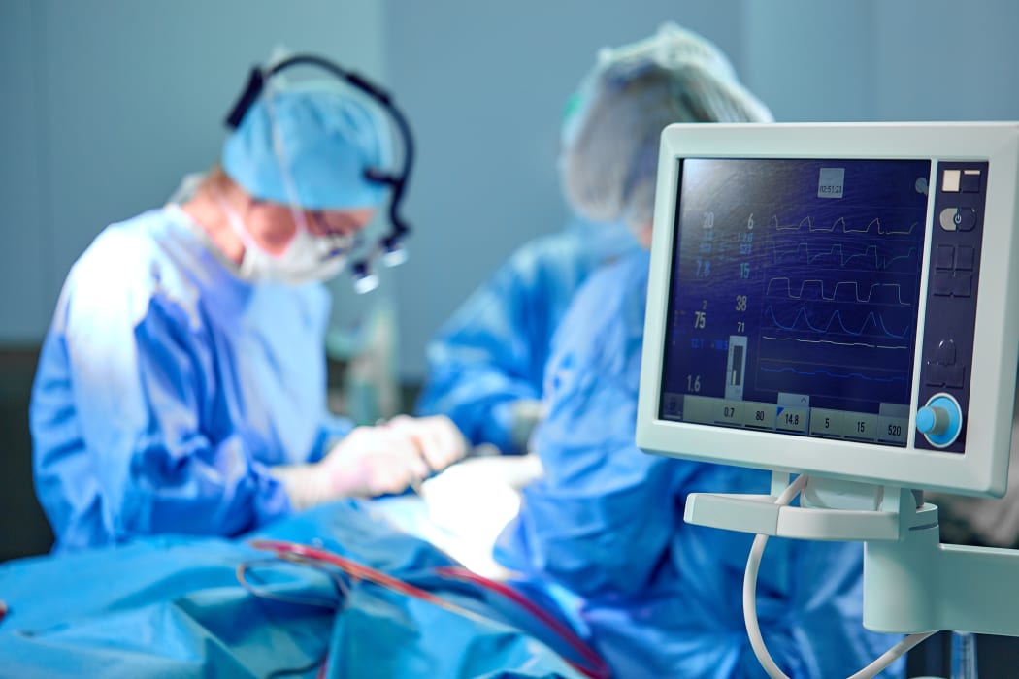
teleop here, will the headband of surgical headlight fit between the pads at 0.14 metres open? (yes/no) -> no
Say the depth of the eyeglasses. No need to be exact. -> 1.7 metres
